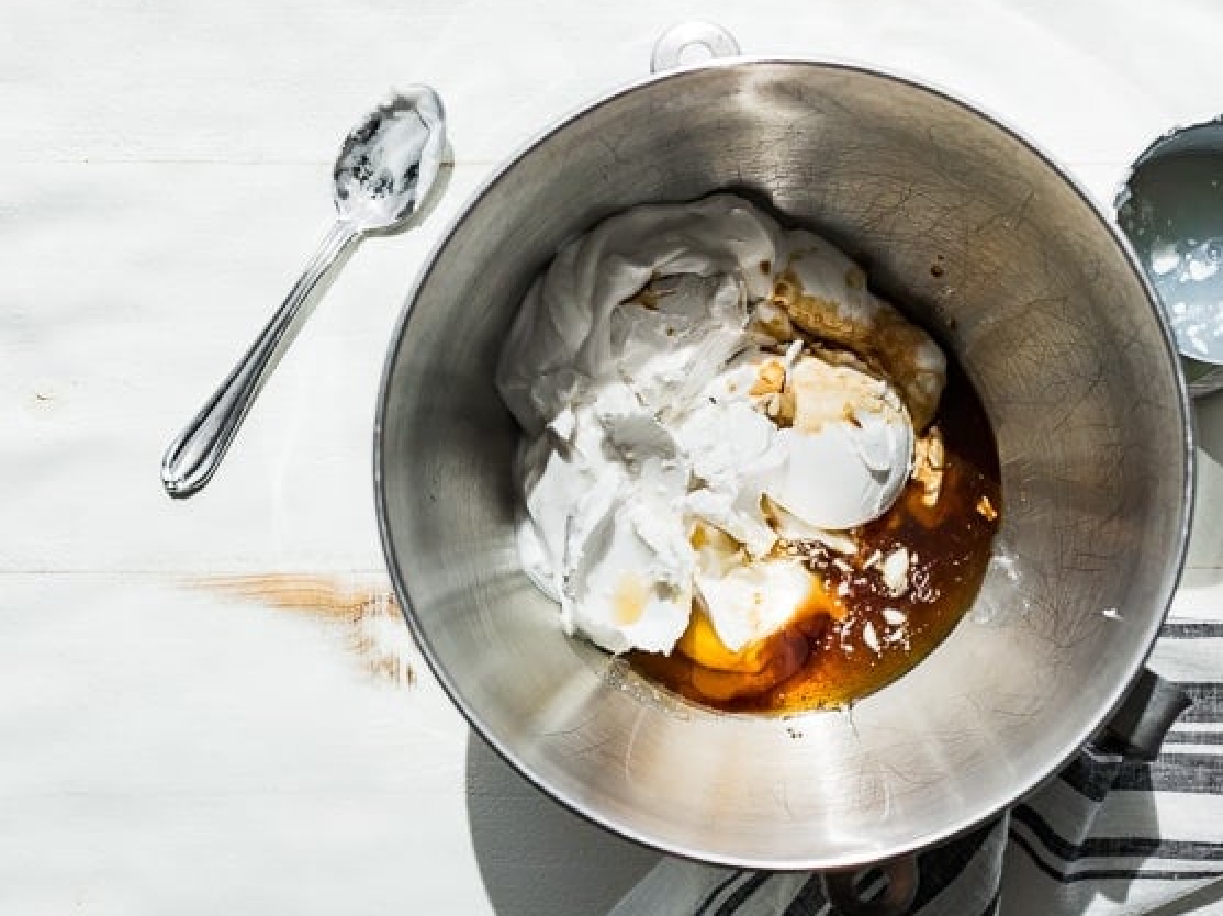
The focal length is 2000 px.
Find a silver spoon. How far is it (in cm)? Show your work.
Position in the image: (358, 205)
Endpoints: (170, 495), (433, 91)
Apparent size = sqrt((433 - 170)**2 + (495 - 91)**2) = 482 px
True size ~ 15.5 cm
Depth = focal length * true size / apparent size = 2000 * 15.5 / 482 = 64.3 cm
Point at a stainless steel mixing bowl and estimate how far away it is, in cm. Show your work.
Position in the image: (982, 310)
Endpoints: (488, 739), (1107, 218)
Apparent size = sqrt((1107 - 488)**2 + (739 - 218)**2) = 809 px
True size ~ 23.6 cm
Depth = focal length * true size / apparent size = 2000 * 23.6 / 809 = 58.3 cm
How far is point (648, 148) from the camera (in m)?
0.579
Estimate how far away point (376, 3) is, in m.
0.652
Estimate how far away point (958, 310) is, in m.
0.635
